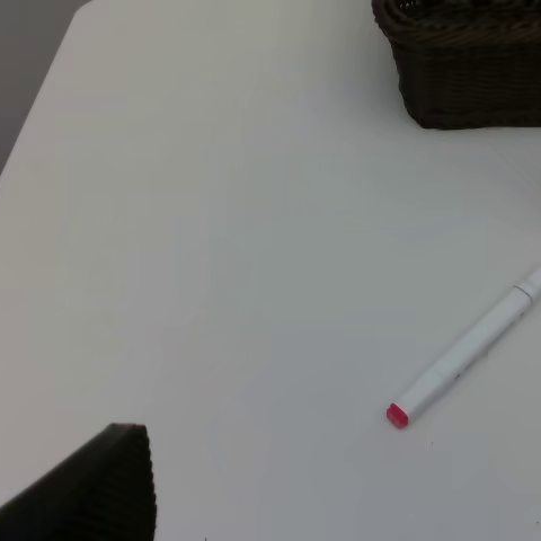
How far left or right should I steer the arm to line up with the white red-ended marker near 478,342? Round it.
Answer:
7 centimetres to the right.
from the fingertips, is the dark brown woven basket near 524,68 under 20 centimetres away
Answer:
Nope.
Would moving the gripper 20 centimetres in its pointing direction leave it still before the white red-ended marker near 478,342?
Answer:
Yep.
